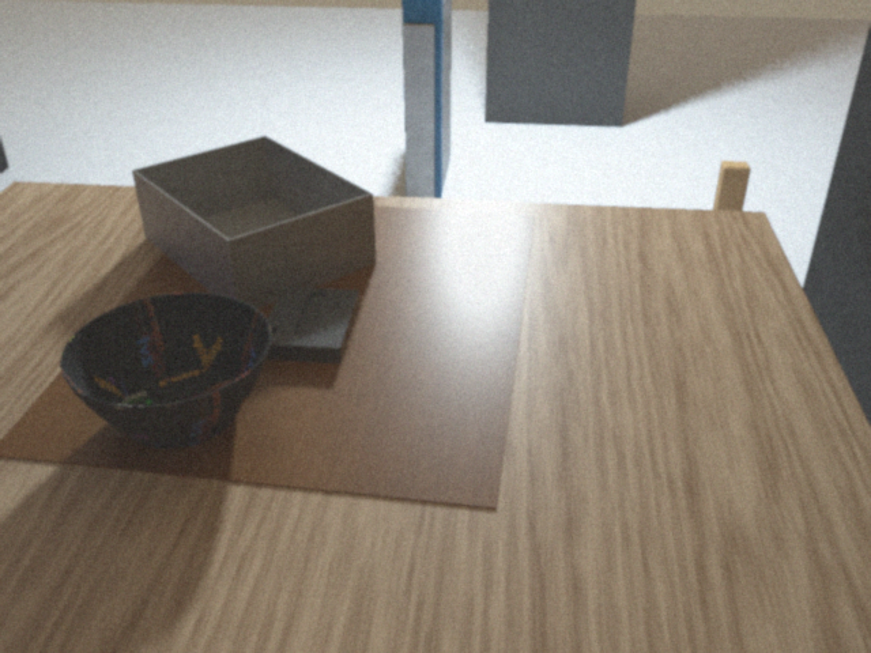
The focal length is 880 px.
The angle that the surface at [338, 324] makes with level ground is 1 degree.
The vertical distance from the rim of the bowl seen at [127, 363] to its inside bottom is 56 mm.
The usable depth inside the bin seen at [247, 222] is 73 mm.
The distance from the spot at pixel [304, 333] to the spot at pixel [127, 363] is 144 mm.
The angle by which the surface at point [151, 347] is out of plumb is 29 degrees.
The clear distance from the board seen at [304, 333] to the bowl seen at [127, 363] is 29 mm.
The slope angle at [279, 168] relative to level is 90 degrees.
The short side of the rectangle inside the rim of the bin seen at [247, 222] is 149 mm.
